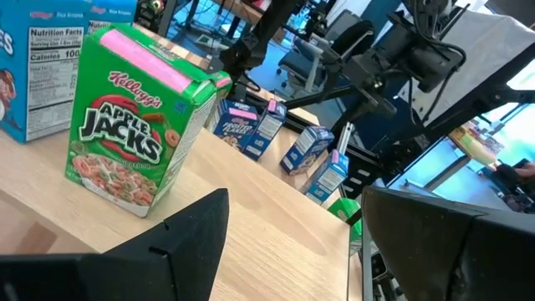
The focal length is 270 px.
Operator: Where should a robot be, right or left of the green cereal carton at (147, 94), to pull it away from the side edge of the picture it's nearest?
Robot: right
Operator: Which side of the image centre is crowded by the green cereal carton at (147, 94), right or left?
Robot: left
